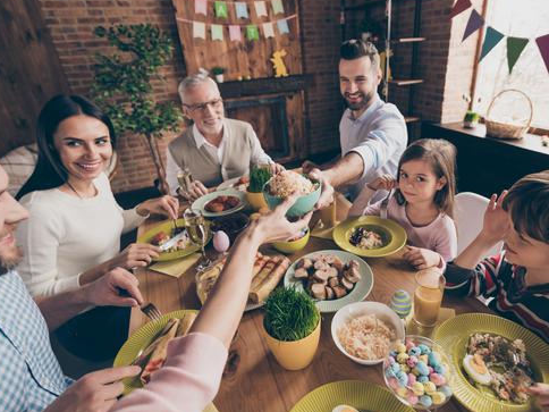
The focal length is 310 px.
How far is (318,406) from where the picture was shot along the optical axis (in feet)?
2.54

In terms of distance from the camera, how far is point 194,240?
1432mm

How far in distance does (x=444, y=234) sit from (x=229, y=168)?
71.4 inches

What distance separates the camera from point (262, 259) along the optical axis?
1280mm

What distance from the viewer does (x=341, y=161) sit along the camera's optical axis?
175 cm

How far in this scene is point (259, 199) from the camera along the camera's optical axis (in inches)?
68.8

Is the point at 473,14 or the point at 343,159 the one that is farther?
the point at 473,14

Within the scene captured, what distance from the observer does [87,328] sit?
170 centimetres

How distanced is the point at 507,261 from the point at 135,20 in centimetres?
478

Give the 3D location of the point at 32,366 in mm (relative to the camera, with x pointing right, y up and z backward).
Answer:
(-693, -464, -1046)

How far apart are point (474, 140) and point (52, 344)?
12.4 ft

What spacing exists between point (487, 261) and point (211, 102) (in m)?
2.11

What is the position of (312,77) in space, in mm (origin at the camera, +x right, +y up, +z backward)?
(650, 2110, -5027)

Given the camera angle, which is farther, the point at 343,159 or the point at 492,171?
the point at 492,171

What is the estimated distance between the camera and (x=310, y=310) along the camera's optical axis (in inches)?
35.2

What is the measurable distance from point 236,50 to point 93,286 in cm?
407

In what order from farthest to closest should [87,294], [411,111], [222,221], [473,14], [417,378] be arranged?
[411,111] → [473,14] → [222,221] → [87,294] → [417,378]

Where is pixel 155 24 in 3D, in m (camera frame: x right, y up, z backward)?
(-1.49, 2.35, -4.21)

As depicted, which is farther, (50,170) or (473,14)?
(473,14)

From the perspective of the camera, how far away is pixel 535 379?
2.50 feet

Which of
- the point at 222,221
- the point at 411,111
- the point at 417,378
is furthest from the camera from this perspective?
the point at 411,111

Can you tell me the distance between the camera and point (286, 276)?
119cm

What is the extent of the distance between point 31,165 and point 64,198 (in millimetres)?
2720
